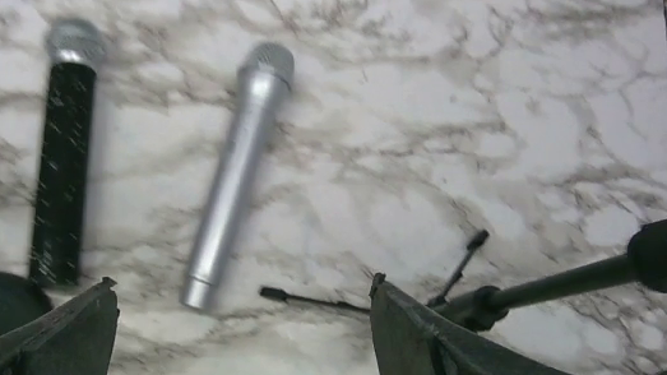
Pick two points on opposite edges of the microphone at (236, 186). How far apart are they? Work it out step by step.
Actual size ~ 22.9 cm
Endpoints: (204, 309), (274, 44)
Size in pixels = sqrt((274 - 204)**2 + (309 - 44)**2) = 274 px
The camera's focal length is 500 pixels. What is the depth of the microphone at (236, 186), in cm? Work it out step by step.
Distance from the camera = focal length * actual size / size in pixels = 500 * 22.9 / 274 = 41.8 cm
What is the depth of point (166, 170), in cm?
43.3
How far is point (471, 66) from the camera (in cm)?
48.3
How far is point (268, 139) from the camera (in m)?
0.447
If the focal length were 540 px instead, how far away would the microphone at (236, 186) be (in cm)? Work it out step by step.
Distance from the camera = focal length * actual size / size in pixels = 540 * 22.9 / 274 = 45.1 cm
